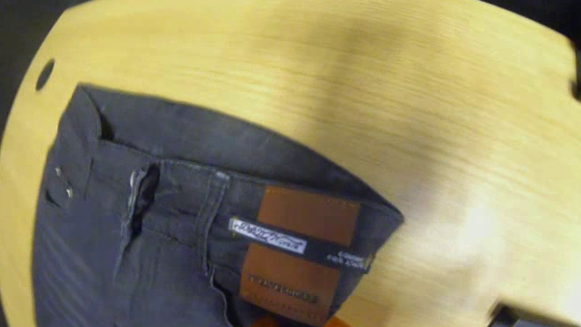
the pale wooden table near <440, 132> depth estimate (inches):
5
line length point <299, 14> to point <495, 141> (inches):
6
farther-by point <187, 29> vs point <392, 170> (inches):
3
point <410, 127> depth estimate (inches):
6
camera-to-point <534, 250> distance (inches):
4
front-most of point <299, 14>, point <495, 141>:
point <495, 141>
